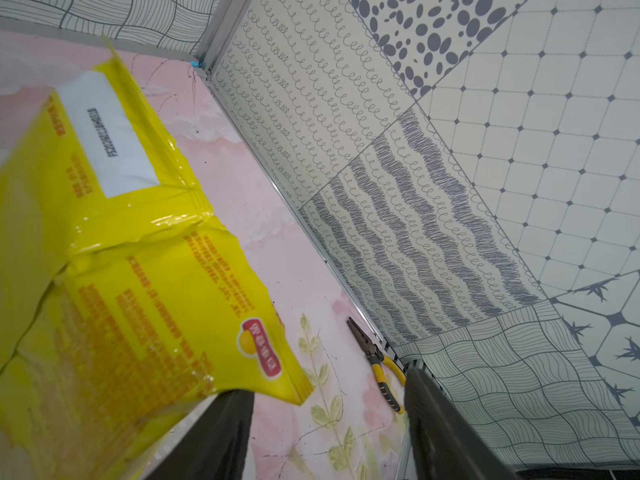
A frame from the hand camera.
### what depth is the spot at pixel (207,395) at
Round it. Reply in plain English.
Its depth is about 0.08 m.

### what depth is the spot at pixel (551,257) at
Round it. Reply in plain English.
Its depth is about 0.39 m.

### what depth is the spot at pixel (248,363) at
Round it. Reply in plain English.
Its depth is about 0.08 m.

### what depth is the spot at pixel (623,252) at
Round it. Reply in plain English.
Its depth is about 0.35 m.

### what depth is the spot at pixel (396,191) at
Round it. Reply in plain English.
Its depth is about 0.47 m.

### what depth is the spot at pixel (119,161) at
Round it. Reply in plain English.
Its depth is about 0.10 m.

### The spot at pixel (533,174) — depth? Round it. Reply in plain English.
0.36 m, roughly.

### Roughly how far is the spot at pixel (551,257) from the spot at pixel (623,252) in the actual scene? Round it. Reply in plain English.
About 0.08 m, straight-line.

